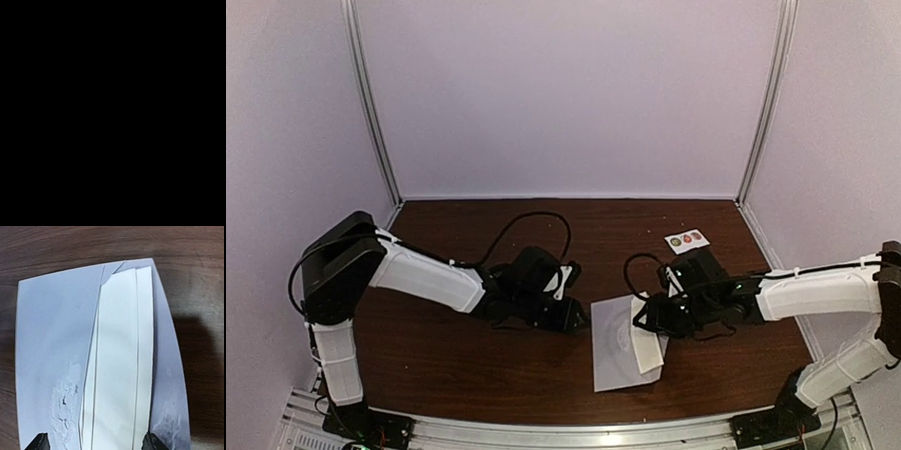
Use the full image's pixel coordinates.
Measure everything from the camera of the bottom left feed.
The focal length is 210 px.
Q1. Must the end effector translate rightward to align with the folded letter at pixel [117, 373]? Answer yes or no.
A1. yes

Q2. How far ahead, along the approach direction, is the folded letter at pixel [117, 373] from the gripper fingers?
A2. 4.8 centimeters

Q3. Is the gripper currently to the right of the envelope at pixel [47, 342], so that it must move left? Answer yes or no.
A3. yes

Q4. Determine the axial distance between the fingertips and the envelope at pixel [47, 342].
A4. 8.6 centimeters

